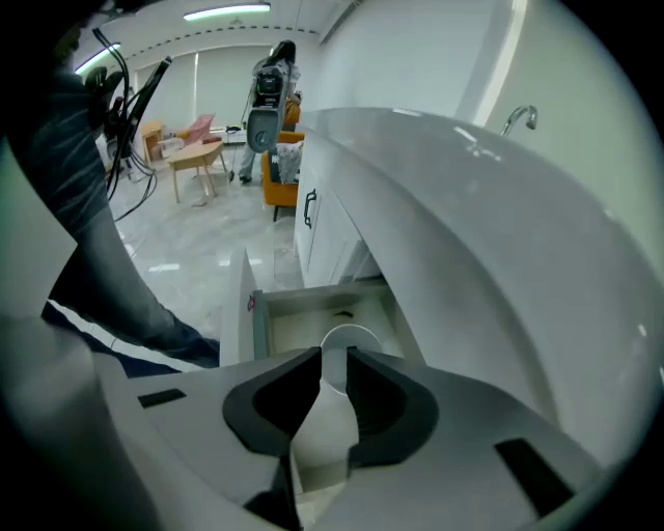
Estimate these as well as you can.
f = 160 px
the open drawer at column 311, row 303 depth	23.4 cm.
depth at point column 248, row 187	146.0 cm.
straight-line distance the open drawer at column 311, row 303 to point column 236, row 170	240.2 cm.
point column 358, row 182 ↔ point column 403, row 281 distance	14.8 cm.
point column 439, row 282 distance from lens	10.0 cm.
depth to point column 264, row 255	96.7 cm.
